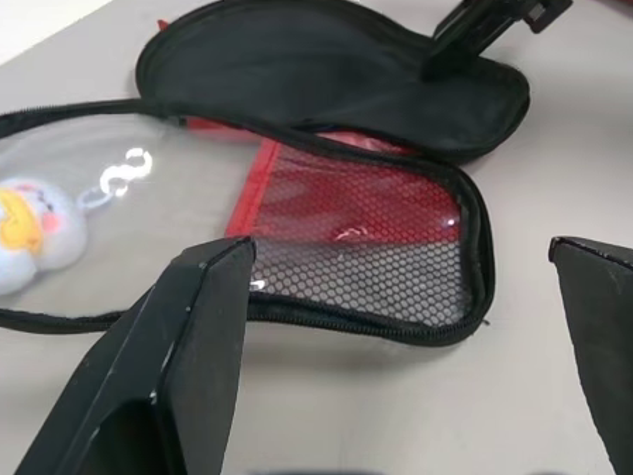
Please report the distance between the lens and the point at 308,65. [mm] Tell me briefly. Roughly 399 mm.
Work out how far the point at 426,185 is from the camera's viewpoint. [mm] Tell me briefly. Depth: 293 mm.
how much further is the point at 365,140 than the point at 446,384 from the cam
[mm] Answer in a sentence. The point at 365,140 is farther by 100 mm.
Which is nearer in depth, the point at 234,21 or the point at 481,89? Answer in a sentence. The point at 481,89 is nearer.
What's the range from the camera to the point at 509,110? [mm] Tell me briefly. Roughly 339 mm.
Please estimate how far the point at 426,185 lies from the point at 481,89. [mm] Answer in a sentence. It comes to 108 mm.
